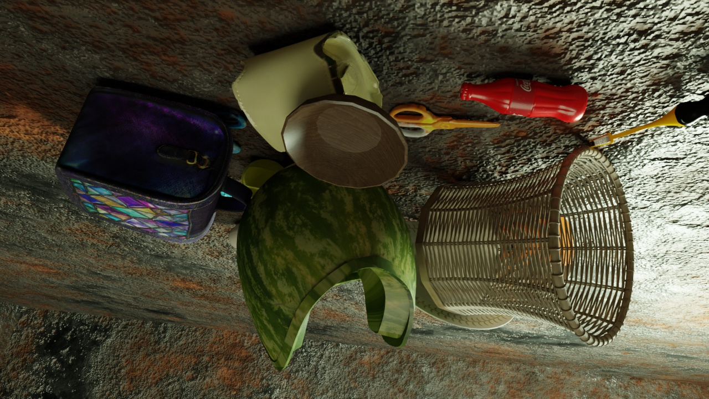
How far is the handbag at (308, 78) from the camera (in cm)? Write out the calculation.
Edges: (245, 114), (365, 58)
Physical span across the view: about 13.3 cm
Span in the image = sqrt((365 - 245)^2 + (114 - 58)^2) = 132 px
Focal length: about 510 px
Depth = focal length * physical span / span in the image = 510 * 13.3 / 132 = 51.4 cm
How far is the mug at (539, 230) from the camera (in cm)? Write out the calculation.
Edges: (499, 230), (573, 243)
Physical span across the view: about 12.0 cm
Span in the image = sqrt((573 - 499)^2 + (243 - 230)^2) = 75 px
Depth = focal length * physical span / span in the image = 510 * 12.0 / 75 = 81.6 cm
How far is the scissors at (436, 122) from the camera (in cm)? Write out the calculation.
Edges: (397, 123), (500, 124)
Physical span across the view: about 11.8 cm
Span in the image = sqrt((500 - 397)^2 + (124 - 123)^2) = 103 px
Depth = focal length * physical span / span in the image = 510 * 11.8 / 103 = 58.4 cm
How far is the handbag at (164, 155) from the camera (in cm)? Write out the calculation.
Edges: (68, 136), (250, 197)
Physical span across the view: about 25.1 cm
Span in the image = sqrt((250 - 68)^2 + (197 - 136)^2) = 192 px
Depth = focal length * physical span / span in the image = 510 * 25.1 / 192 = 66.7 cm
